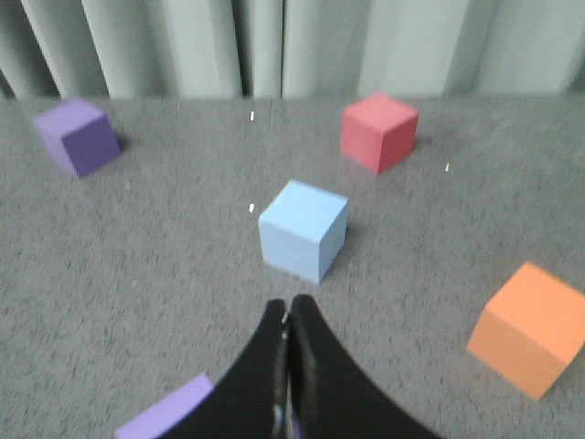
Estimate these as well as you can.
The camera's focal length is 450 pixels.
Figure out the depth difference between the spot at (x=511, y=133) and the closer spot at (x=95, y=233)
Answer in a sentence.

How much farther the spot at (x=511, y=133) is than the spot at (x=95, y=233) from the camera: 0.10 m.

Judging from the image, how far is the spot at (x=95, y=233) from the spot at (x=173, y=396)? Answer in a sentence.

The estimated distance from the spot at (x=173, y=396) to the spot at (x=95, y=233) is 0.24 m.

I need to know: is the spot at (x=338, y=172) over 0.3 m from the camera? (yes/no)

yes

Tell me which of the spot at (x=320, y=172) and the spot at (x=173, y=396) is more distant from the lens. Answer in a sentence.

Of the spot at (x=320, y=172) and the spot at (x=173, y=396), the more remote from the camera is the spot at (x=320, y=172).

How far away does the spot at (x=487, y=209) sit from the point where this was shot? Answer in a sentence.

From where the picture was taken, the spot at (x=487, y=209) is about 0.48 m away.

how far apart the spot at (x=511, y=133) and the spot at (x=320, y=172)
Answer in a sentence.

Between the spot at (x=511, y=133) and the spot at (x=320, y=172), the distance is 0.25 m.

